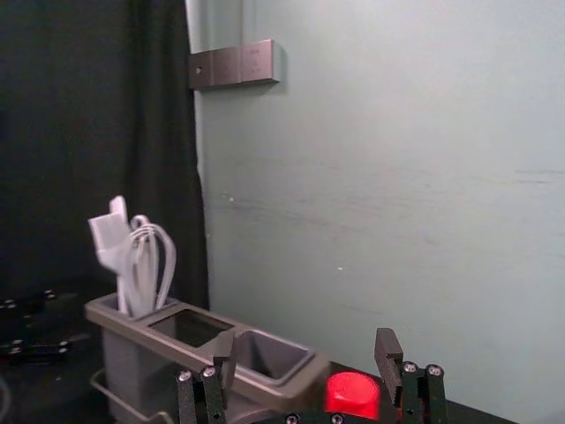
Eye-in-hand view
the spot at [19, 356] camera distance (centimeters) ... 35.8
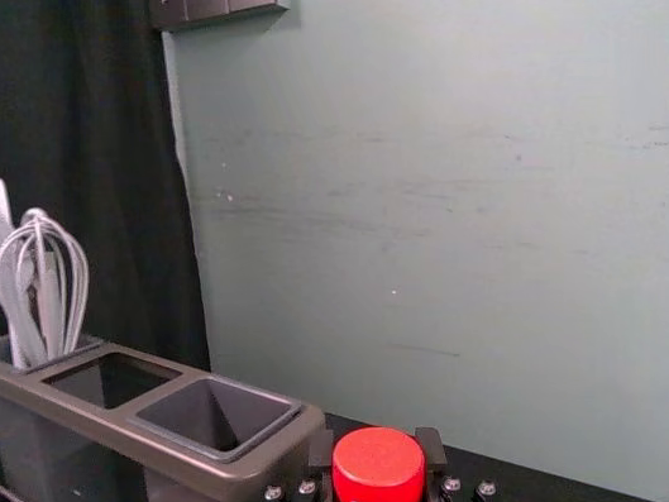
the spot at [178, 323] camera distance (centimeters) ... 93.2
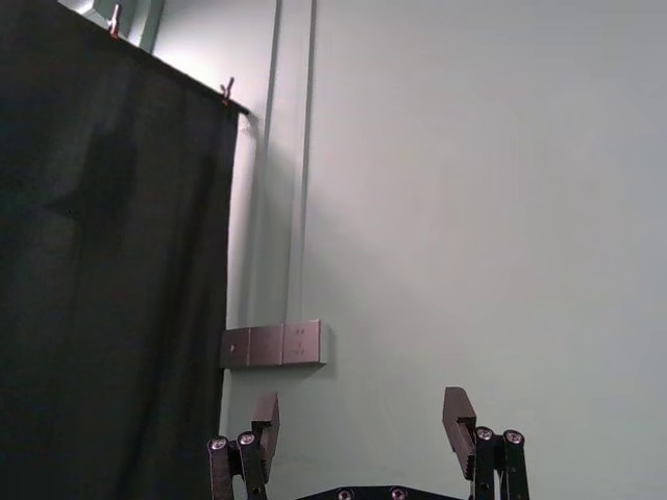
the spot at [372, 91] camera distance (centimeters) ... 99.6
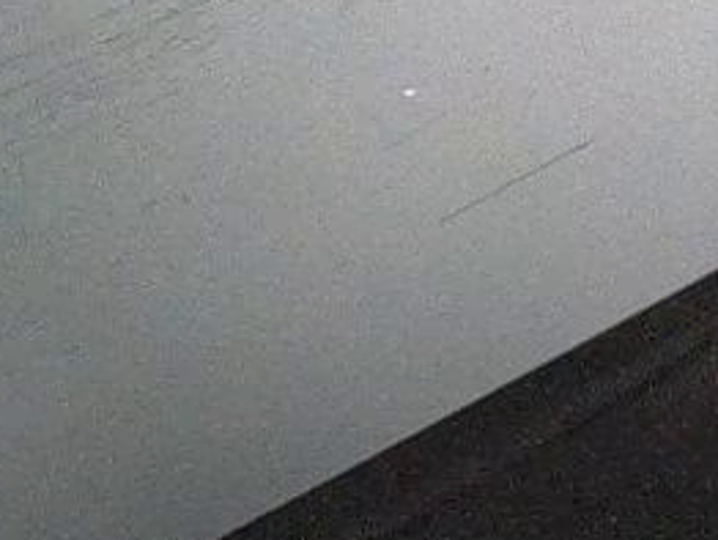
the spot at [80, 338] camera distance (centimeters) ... 67.5
